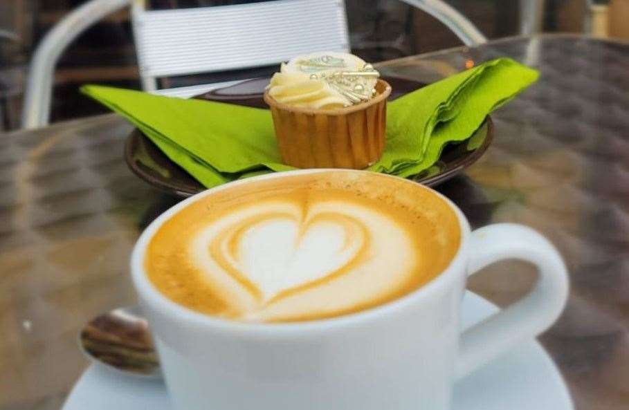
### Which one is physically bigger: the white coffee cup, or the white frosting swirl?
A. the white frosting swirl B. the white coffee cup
B. the white coffee cup

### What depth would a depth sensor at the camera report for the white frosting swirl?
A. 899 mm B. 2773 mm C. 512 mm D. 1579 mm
C. 512 mm

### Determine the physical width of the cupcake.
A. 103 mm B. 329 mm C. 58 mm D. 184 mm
C. 58 mm

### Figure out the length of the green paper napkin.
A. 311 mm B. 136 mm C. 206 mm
C. 206 mm

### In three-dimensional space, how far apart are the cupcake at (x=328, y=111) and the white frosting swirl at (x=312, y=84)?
16 mm.

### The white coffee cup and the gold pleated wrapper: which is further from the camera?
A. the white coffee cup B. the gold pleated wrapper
B. the gold pleated wrapper

